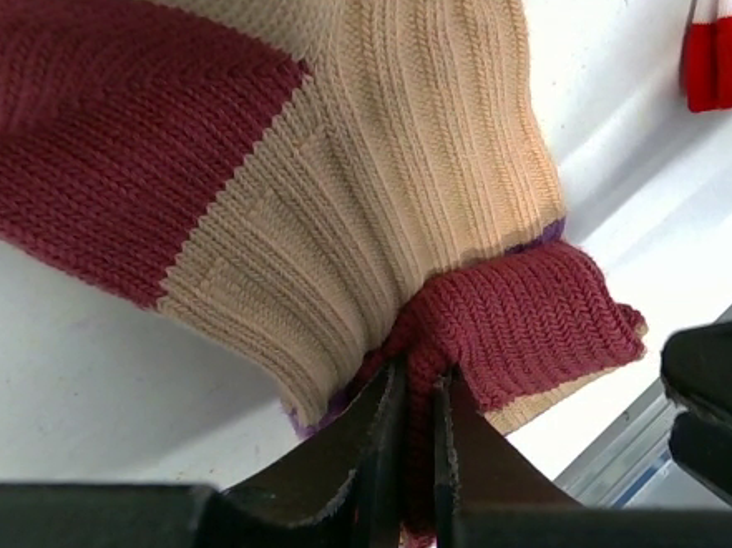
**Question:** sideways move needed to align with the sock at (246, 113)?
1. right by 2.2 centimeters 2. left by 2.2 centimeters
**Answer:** 2.

